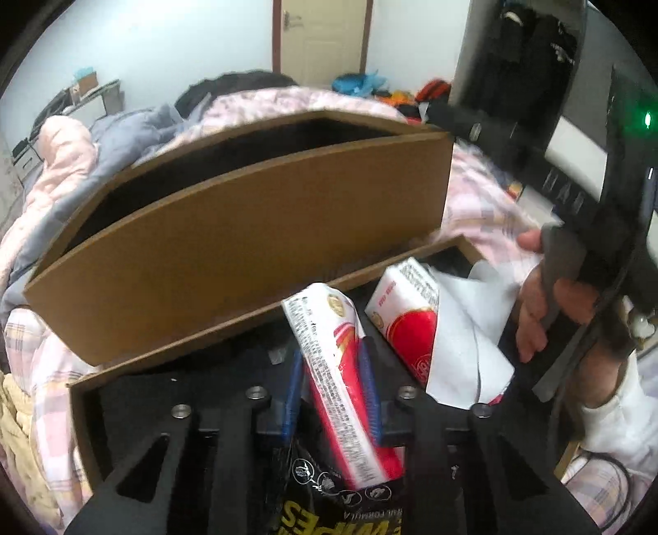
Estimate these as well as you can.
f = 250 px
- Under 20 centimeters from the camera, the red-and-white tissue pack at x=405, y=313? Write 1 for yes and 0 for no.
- 1
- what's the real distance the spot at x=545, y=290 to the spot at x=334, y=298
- Best guess: 12.8 centimeters.
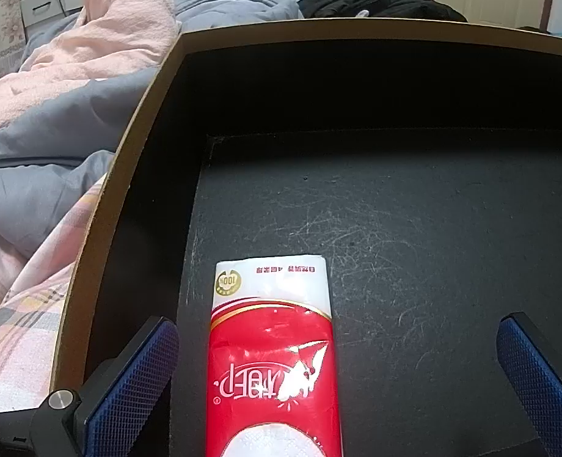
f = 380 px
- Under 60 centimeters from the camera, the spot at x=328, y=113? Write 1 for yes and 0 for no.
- 1
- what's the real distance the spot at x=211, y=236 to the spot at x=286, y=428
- Best guess: 12.4 centimeters.
